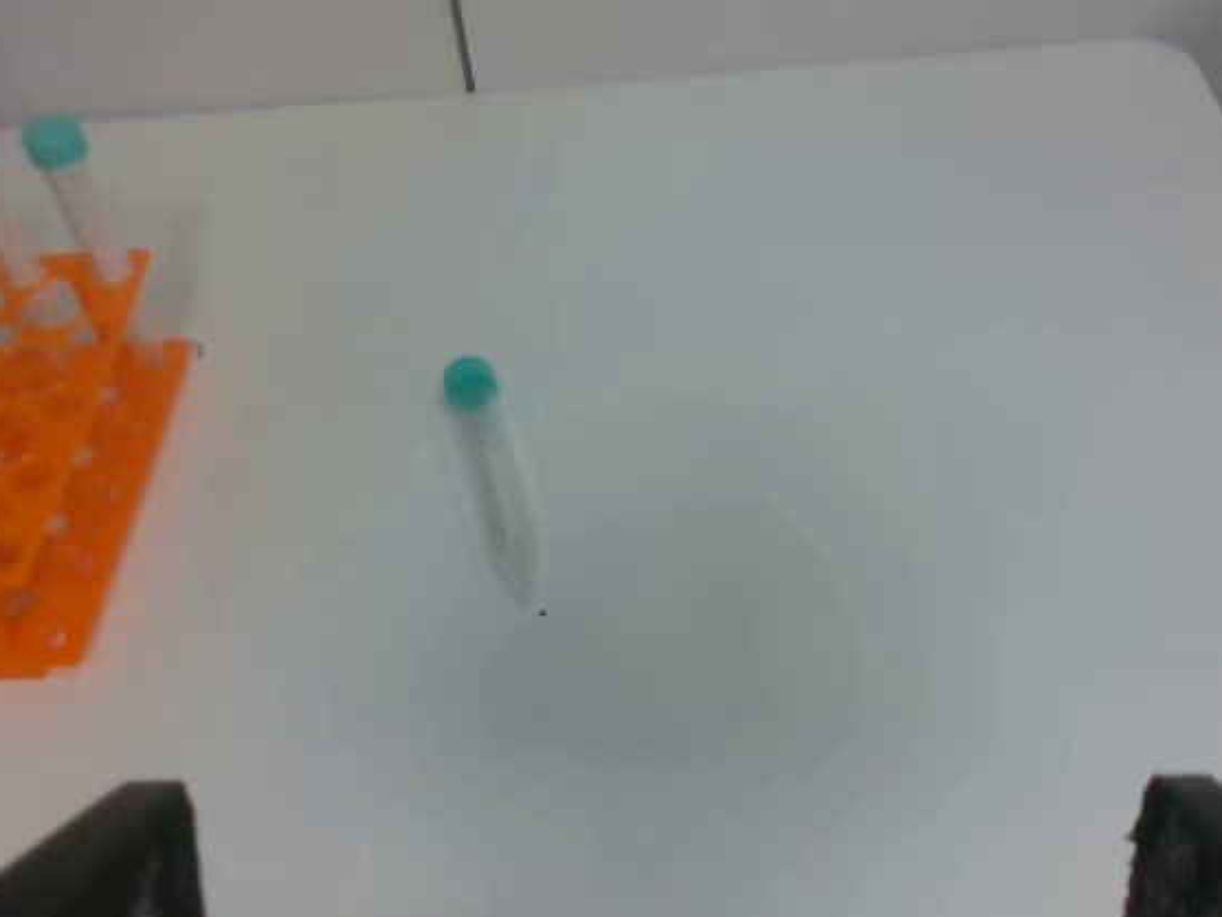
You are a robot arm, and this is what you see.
Input: Would you need to add to the test tube rack seen at column 40, row 423's x-coordinate to reach the centre's x?
Output: Yes
Input: If the test tube rack seen at column 40, row 423 were pushed directly toward the centre of the photo, which way would it move in the image, left or right?
Output: Right
